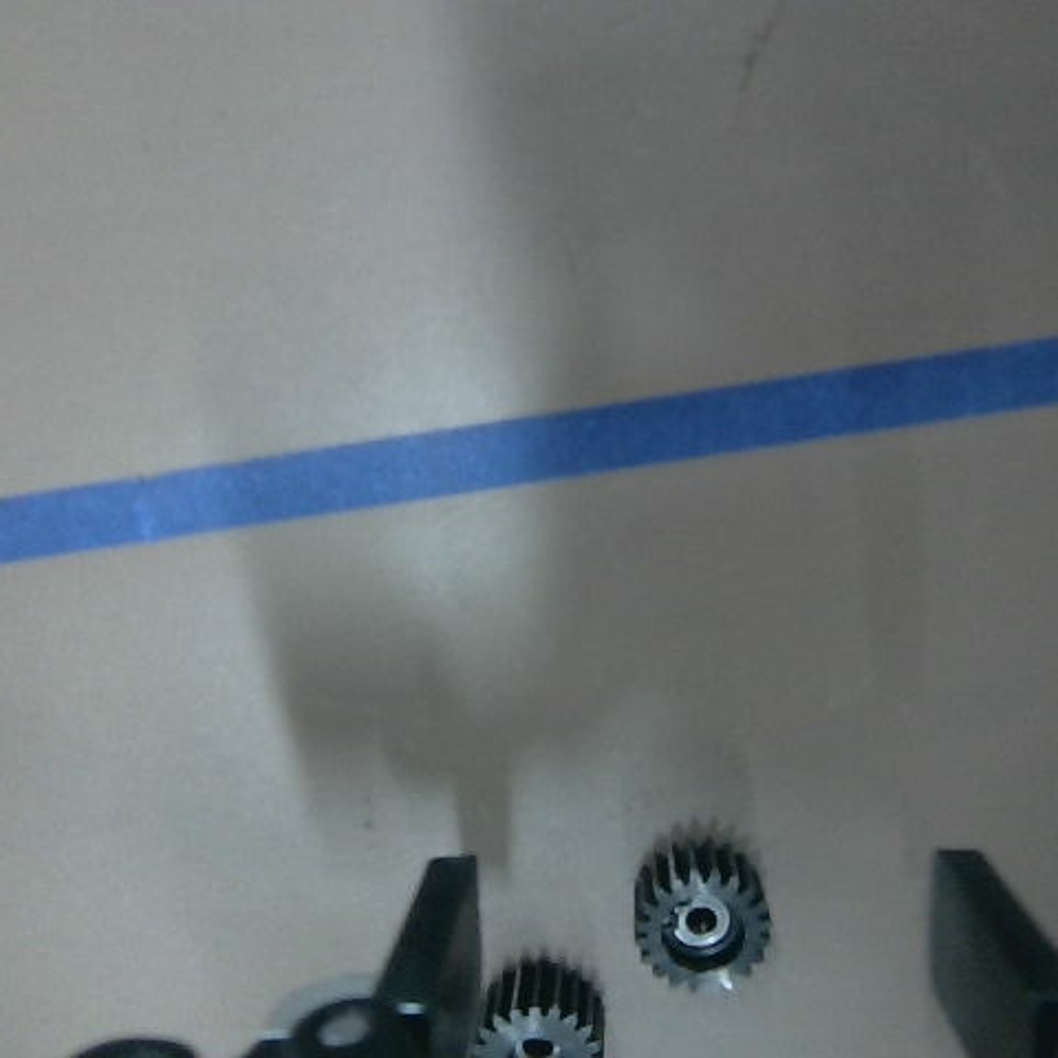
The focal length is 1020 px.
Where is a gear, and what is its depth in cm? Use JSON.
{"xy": [702, 913], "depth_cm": 16.5}
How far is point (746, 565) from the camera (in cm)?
15.9
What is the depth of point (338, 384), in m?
0.153
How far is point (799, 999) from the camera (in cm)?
17.5
